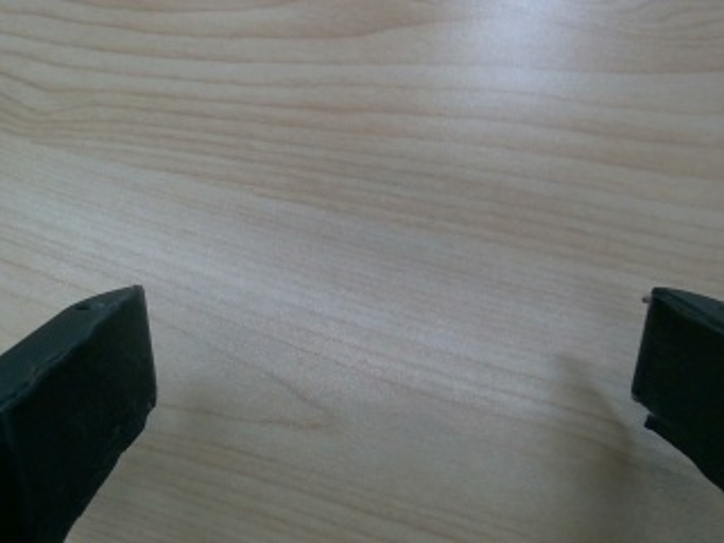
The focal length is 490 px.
Need depth of the point at (256,507) from the camera. Measure in centimeters. A rough figure will do. Tell me briefly.
Answer: Somewhere near 9 cm.
Next: the point at (440,444) or the point at (716,335), which is closer to the camera? Tell me briefly.
Answer: Closer: the point at (716,335)
What's the distance to the point at (191,304) from the camera position, in centimeters? A rough figure will do. Tell me briefly.
Answer: Roughly 11 cm from the viewpoint.
What's the camera's distance to the point at (501,347), in centimeters? A rough figure will do. Tell me briefly.
Answer: Roughly 11 cm.
How much distance separates the camera from the point at (489,96), in centimeters? A rough figure will do. Tell me briefly.
Answer: Somewhere near 14 cm.
